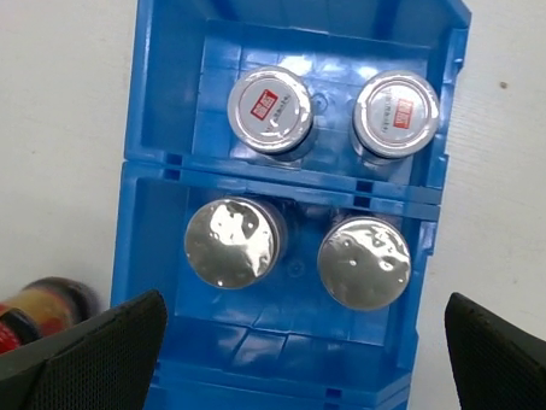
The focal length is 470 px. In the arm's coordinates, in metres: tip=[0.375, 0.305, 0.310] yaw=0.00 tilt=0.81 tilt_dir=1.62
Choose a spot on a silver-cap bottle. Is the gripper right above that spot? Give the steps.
Silver-cap bottle: at (364, 258)
Going straight down, the gripper lands at: (325, 259)
Gap right in the image ≈ 0.024 m
Gap up in the image ≈ 0.001 m
Image right, in the arm's axes = (cos(yaw), sin(yaw)) = (cos(0.00), sin(0.00)) = (1.000, 0.000)
Image up, in the arm's axes = (-sin(yaw), cos(yaw)) = (0.000, 1.000)
Move = gap right × image right + gap up × image up = 0.024 × (1.000, 0.000) + 0.001 × (0.000, 1.000) = (0.024, 0.001) m
Goal = tip + move = (0.375, 0.305) + (0.024, 0.001) = (0.399, 0.306) m
Length of the move = √(0.024² + 0.001²) = 0.024 m
Lined up (within 0.02 m)? 0.024 ≥ 0.02, so no
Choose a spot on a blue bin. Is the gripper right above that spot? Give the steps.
Blue bin: at (219, 15)
Going straight down, the gripper lands at: (325, 259)
Gap right in the image ≈ -0.102 m
Gap up in the image ≈ 0.202 m
Image right, in the arm's axes = (cos(yaw), sin(yaw)) = (cos(0.00), sin(0.00)) = (1.000, 0.000)
Image up, in the arm's axes = (-sin(yaw), cos(yaw)) = (0.000, 1.000)
Move = gap right × image right + gap up × image up = -0.102 × (1.000, 0.000) + 0.202 × (0.000, 1.000) = (-0.102, 0.202) m
Goal = tip + move = (0.375, 0.305) + (-0.102, 0.202) = (0.273, 0.507) m
Length of the move = √((-0.102)² + 0.202²) = 0.226 m
Lined up (within 0.02 m)? 0.226 ≥ 0.02, so no
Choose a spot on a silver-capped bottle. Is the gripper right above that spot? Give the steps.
Silver-capped bottle: at (397, 117)
Going straight down, the gripper lands at: (325, 259)
Gap right in the image ≈ 0.047 m
Gap up in the image ≈ 0.097 m
Image right, in the arm's axes = (cos(yaw), sin(yaw)) = (cos(0.00), sin(0.00)) = (1.000, 0.000)
Image up, in the arm's axes = (-sin(yaw), cos(yaw)) = (0.000, 1.000)
Move = gap right × image right + gap up × image up = 0.047 × (1.000, 0.000) + 0.097 × (0.000, 1.000) = (0.047, 0.097) m
Goal = tip + move = (0.375, 0.305) + (0.047, 0.097) = (0.422, 0.402) m
Length of the move = √(0.047² + 0.097²) = 0.108 m
Lined up (within 0.02 m)? 0.108 ≥ 0.02, so no
